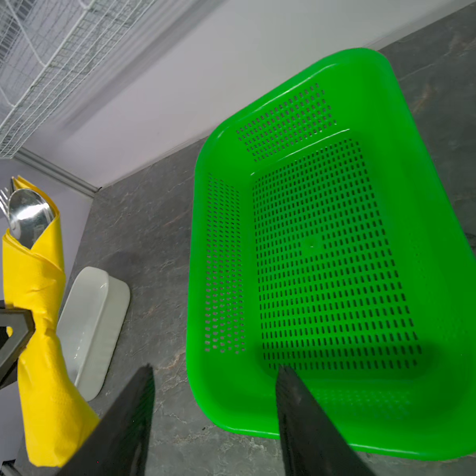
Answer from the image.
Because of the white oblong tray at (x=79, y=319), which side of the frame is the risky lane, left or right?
left
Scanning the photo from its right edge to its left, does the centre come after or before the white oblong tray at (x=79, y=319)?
before
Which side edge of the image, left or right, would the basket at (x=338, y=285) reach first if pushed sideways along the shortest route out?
right
